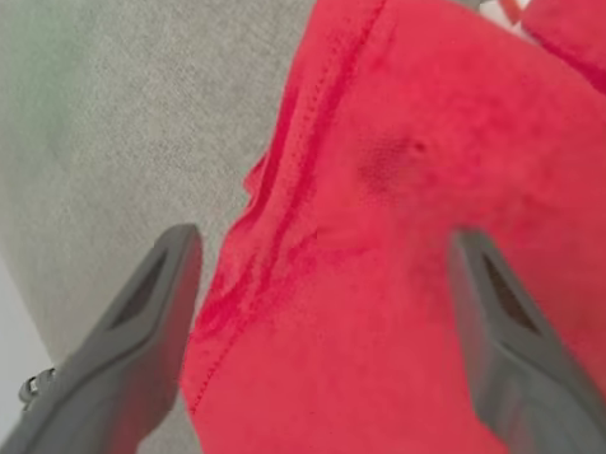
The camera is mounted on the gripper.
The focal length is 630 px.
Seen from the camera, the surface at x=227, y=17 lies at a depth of 9 in.
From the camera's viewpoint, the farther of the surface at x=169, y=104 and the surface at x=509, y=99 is the surface at x=169, y=104.
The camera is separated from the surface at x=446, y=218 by 6 in.
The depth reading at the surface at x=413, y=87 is 6 in.
